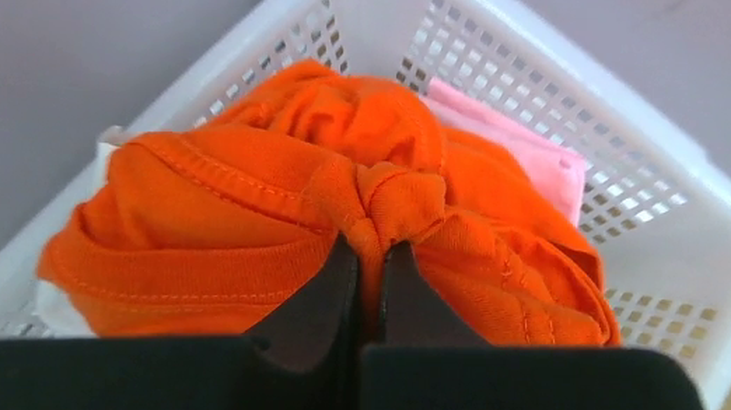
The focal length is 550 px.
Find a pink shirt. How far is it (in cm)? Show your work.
Pixel: (523, 144)
Endpoints: (434, 77), (582, 194)
Span in pixels = √((582 - 434)² + (194 - 77)²) = 189 px
Actual span ≈ 10.1 cm
Distance = focal length × actual span / span in pixels = 550 × 10.1 / 189 = 29.4 cm
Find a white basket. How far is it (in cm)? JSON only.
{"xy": [677, 193], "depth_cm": 26.1}
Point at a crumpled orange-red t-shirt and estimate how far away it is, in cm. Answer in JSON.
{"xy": [300, 209], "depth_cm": 14.7}
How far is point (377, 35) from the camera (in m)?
0.30
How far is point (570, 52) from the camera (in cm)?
25.6
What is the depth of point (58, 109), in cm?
27.0
